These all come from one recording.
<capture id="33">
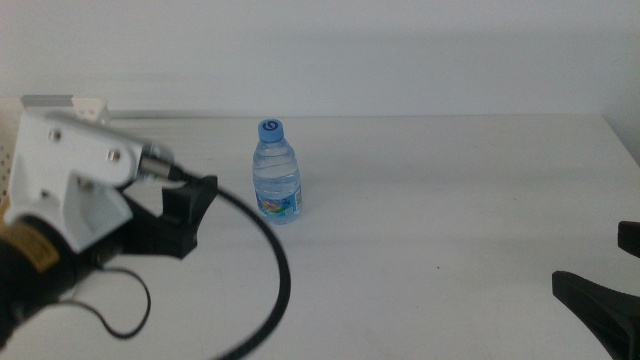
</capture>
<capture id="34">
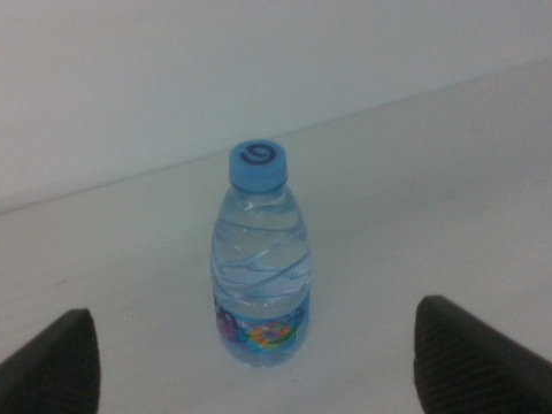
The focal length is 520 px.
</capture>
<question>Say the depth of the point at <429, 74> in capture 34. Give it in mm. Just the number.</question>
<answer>647</answer>
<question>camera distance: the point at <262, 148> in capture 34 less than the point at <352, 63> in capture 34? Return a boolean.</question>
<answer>true</answer>
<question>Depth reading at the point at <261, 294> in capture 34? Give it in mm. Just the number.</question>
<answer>319</answer>
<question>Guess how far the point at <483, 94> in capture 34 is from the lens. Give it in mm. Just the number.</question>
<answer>729</answer>
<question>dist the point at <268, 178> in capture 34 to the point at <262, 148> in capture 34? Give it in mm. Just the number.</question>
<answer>18</answer>
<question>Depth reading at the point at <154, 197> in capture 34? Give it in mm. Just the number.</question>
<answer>555</answer>
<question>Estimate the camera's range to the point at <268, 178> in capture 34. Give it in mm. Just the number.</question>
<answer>286</answer>
